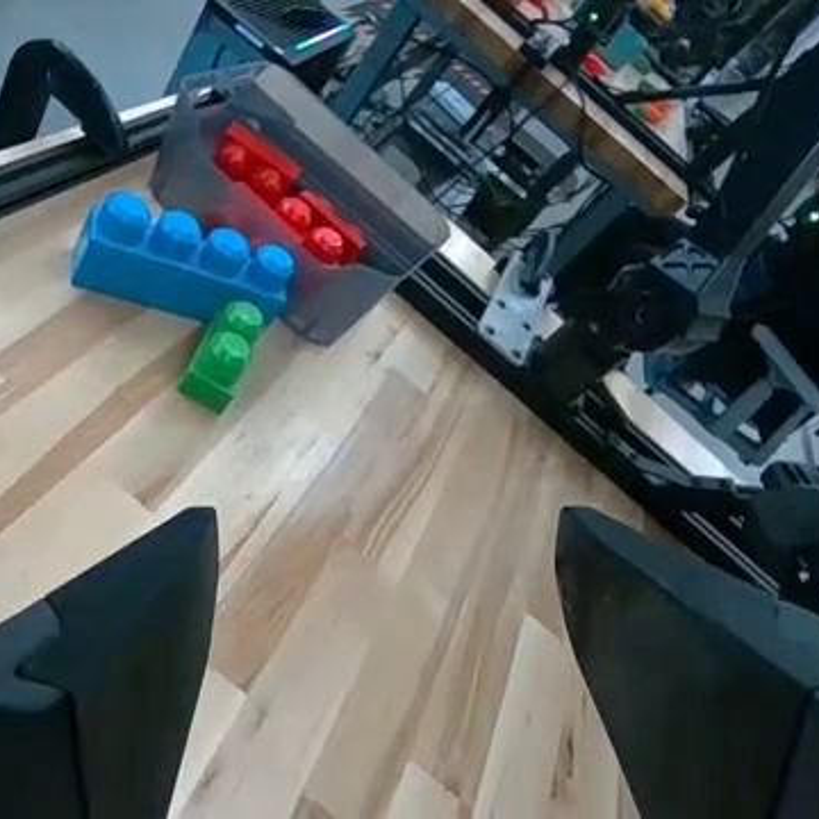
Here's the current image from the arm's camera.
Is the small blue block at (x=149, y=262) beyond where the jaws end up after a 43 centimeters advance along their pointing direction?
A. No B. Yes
A
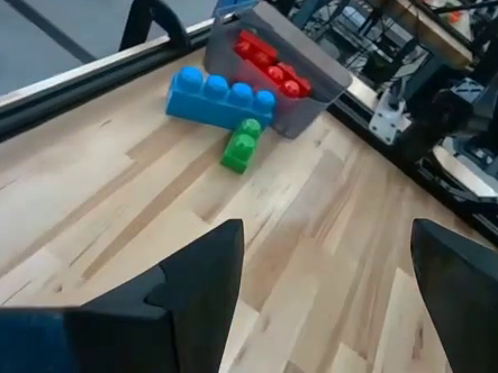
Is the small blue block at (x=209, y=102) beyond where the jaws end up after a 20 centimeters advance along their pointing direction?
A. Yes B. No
A
